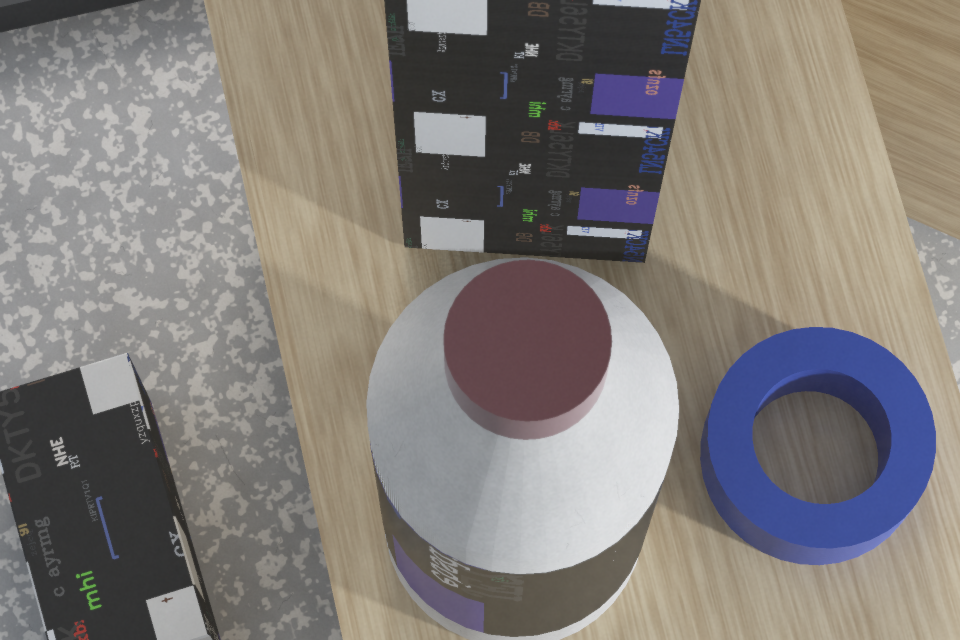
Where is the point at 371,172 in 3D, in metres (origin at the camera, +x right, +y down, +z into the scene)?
(-0.027, -0.036, 0.592)

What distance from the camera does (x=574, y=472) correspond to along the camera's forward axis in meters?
0.448

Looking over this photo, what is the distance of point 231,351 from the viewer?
103.0cm

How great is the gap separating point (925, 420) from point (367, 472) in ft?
0.429

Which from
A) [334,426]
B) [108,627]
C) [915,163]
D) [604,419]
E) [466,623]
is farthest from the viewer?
[915,163]

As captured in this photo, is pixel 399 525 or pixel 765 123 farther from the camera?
pixel 765 123

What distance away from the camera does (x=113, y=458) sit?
3.077ft

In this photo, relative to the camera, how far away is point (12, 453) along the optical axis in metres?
0.938

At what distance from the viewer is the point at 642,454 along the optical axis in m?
0.458

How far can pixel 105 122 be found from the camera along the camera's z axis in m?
1.061

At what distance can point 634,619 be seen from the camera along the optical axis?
1.834 ft

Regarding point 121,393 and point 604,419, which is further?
point 121,393

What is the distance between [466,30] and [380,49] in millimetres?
143

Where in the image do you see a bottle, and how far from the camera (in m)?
(519, 446), 0.441 m

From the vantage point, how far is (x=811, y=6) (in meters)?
0.605

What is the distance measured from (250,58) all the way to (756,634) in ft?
0.619

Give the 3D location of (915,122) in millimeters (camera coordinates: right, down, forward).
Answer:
(173, -79, 957)
